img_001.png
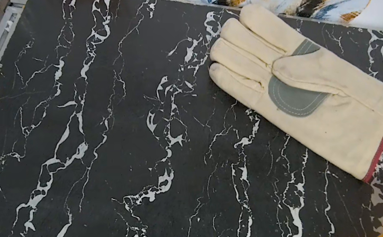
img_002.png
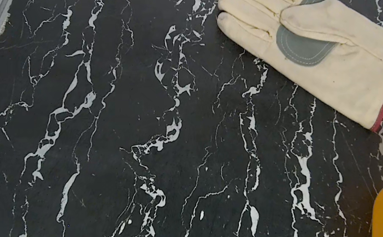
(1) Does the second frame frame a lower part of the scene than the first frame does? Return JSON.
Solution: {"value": "yes"}
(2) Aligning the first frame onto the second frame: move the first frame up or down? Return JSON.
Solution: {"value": "up"}
